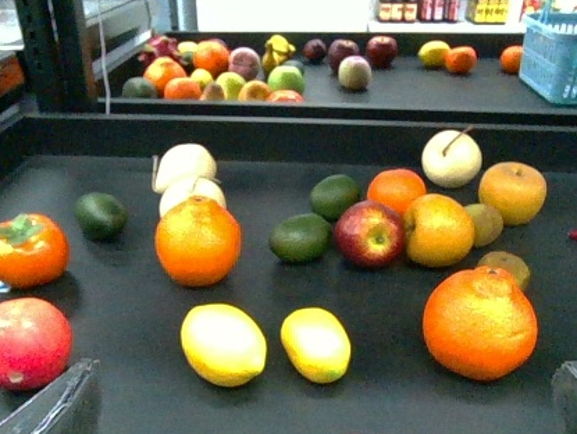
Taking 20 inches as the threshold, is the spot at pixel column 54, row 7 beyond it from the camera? Yep
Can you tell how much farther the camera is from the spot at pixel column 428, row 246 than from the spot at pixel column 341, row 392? Approximately 6.8 inches
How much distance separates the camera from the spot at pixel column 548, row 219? Approximately 32.0 inches
